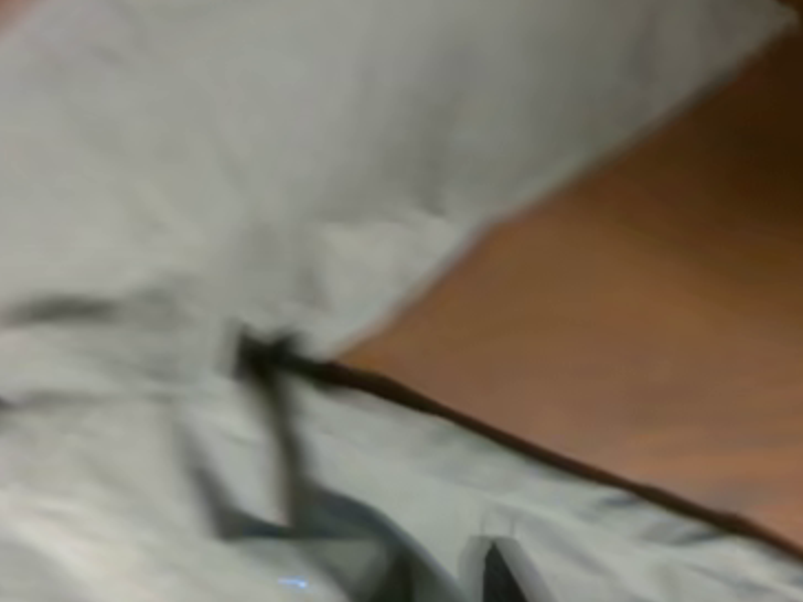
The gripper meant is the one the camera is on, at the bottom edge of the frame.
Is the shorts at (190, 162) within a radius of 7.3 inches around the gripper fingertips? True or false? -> false
